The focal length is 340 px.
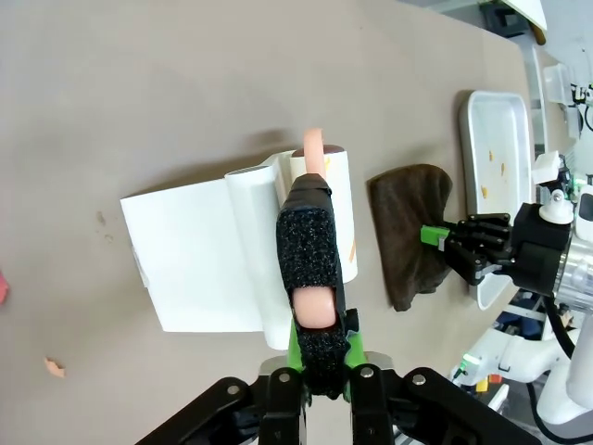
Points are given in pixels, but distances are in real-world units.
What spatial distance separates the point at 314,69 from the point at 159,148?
15.7 centimetres

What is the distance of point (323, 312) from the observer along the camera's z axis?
0.103m

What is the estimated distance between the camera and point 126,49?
19.0 cm

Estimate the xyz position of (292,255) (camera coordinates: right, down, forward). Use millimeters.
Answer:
(-1, 8, 100)

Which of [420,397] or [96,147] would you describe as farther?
[96,147]

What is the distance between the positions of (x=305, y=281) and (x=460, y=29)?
1.766ft

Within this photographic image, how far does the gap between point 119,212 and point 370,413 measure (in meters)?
0.198

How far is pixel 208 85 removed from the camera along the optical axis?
23.0 centimetres

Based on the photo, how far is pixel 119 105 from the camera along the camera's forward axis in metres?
0.196

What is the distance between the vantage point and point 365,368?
10.1 centimetres

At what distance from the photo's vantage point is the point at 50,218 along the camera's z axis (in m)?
0.179

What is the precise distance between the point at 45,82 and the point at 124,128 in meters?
0.068

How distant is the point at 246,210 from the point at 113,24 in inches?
6.61

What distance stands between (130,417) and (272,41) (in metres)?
0.335

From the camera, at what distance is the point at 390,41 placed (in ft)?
1.103

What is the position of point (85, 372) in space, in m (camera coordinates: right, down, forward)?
(-0.156, 0.107, 0.200)

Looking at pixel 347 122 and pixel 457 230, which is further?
pixel 457 230

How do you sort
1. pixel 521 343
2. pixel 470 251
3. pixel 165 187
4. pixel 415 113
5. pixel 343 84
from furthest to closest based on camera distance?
pixel 521 343
pixel 415 113
pixel 470 251
pixel 343 84
pixel 165 187

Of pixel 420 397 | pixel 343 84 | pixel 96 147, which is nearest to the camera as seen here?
pixel 420 397

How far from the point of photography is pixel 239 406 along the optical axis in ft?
0.291

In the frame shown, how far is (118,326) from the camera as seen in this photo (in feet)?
0.701

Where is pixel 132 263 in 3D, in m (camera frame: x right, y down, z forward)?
(-0.115, 0.025, 0.216)

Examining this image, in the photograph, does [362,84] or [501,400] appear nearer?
[362,84]
